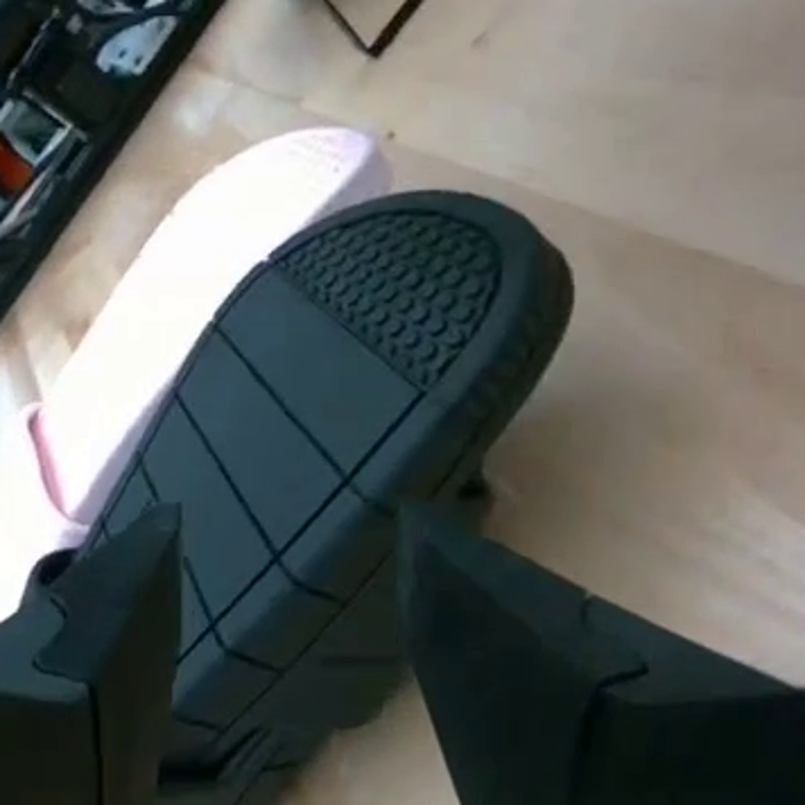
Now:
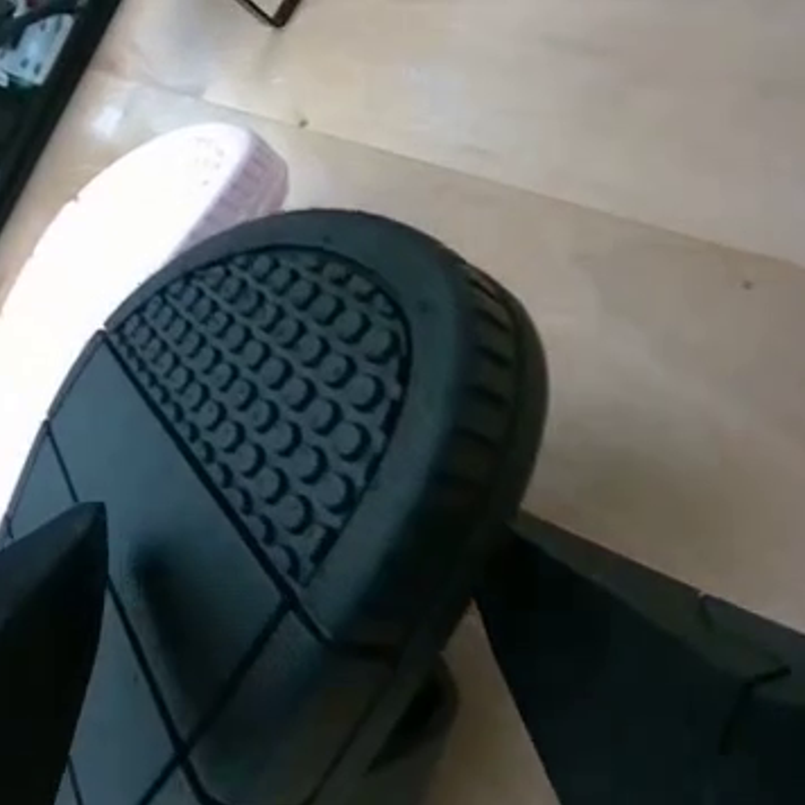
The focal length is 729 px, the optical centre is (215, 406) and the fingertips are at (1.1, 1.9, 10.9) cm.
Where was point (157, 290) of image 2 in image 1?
[316, 234]
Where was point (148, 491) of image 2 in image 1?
[313, 356]
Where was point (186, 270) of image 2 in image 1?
[341, 222]
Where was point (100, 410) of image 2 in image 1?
[268, 311]
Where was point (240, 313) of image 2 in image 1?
[385, 249]
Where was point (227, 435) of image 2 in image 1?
[378, 317]
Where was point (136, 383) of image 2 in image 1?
[302, 291]
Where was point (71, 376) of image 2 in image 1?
[237, 290]
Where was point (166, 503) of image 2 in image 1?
[334, 354]
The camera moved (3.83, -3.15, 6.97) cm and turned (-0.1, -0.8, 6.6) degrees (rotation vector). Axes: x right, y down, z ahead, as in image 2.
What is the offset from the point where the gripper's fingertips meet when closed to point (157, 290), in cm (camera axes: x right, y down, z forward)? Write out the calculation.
Match in image 1: (316, 234)
Lens distortion: small
Corrected for the turn = (316, 234) rotated by (0.1, 0.8, -6.6) degrees = (306, 221)
Disparity in x = 306 - 157 = 149 px
Pixels from centre = 306 - 215 = 91 px
Depth = (focal length × move right - pixels from centre × move ahead) / disparity = (729 × 3.83 - 91 × 6.97) / 149 = (2792.07 - 634.27) / 149 = 2157.8 / 149 = 14.5 cm
Right of the camera = (x - centre x) × depth / focal length = (157 - 215) × 14.5 / 729 = -1.2 cm
Down from the camera = (y - centre y) × depth / focal length = (290 - 406) × 14.5 / 729 = -2.3 cm
Offset = (right, down, depth) - fingertips = (-1.2, -2.3, 14.5) - (1.1, 1.9, 10.9) = (-2.3, -4.2, 3.6) cm
Between the fingers? no
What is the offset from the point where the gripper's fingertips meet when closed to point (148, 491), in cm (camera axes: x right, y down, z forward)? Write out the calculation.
Match in image 1: (313, 356)
Lens distortion: small
Corrected for the turn = (313, 356) rotated by (0.1, 0.8, -6.6) degrees = (317, 343)
Disparity in x = 317 - 148 = 169 px
Pixels from centre = 317 - 215 = 102 px
Depth = (focal length × move right - pixels from centre × move ahead) / disparity = (729 × 3.83 - 102 × 6.97) / 169 = (2792.07 - 710.94) / 169 = 2081.13 / 169 = 12.3 cm
Right of the camera = (x - centre x) × depth / focal length = (148 - 215) × 12.3 / 729 = -1.1 cm
Down from the camera = (y - centre y) × depth / focal length = (491 - 406) × 12.3 / 729 = 1.4 cm
Offset = (right, down, depth) - fingertips = (-1.1, 1.4, 12.3) - (1.1, 1.9, 10.9) = (-2.2, -0.5, 1.4) cm
Between the fingers? maybe
